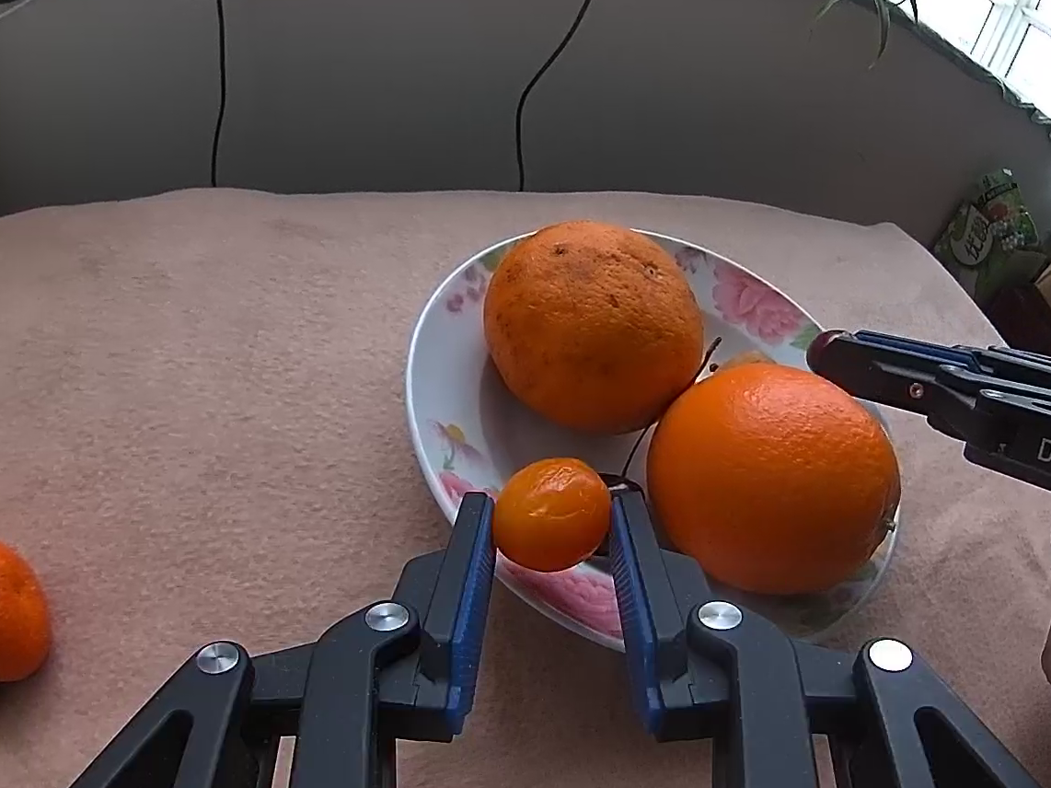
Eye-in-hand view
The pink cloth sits 6 in from the camera.
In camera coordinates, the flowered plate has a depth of 7 in.
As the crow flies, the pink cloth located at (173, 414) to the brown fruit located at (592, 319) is 6 in.
